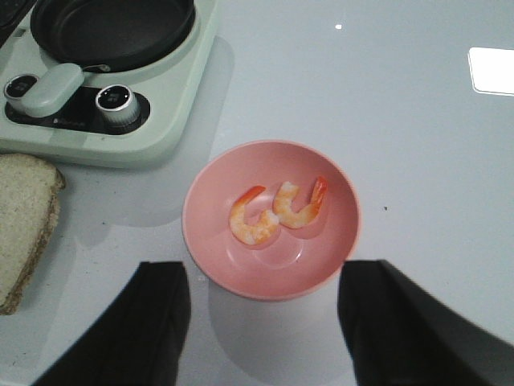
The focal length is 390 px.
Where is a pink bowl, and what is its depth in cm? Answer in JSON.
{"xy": [283, 268], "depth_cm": 32.6}
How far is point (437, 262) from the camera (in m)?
0.331
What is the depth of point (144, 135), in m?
0.341
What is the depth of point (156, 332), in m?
0.081
